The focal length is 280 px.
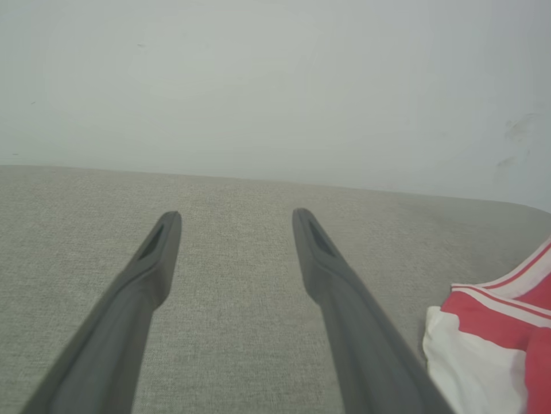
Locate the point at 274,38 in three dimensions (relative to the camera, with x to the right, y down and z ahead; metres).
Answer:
(-0.002, -0.301, 0.492)

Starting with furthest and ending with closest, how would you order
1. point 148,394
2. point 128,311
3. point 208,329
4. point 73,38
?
point 73,38
point 208,329
point 148,394
point 128,311

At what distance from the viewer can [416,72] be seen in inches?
22.30

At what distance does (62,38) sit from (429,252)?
647mm

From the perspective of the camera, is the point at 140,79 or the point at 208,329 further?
the point at 140,79

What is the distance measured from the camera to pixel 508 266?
34.9 centimetres

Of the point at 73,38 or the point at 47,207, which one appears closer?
the point at 47,207

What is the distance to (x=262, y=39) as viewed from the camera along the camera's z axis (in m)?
0.488

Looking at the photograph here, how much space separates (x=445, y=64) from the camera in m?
0.569

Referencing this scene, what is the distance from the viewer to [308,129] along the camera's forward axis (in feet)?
1.938

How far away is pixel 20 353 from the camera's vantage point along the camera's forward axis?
0.543 ft

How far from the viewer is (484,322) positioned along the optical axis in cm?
25.0

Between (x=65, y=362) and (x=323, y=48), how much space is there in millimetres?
579

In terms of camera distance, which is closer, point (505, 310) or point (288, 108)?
point (505, 310)

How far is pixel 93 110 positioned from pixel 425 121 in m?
0.682

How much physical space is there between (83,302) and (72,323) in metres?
0.018

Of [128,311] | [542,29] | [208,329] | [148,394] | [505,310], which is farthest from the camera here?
[542,29]

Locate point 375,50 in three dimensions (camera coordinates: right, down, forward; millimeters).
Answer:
(186, -295, 532)

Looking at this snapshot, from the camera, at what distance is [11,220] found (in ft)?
0.858

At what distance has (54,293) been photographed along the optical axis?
0.204 metres

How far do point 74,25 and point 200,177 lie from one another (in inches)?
13.57

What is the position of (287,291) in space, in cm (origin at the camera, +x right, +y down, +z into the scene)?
(1.0, 7.4, 25.1)

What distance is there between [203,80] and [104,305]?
52.1cm
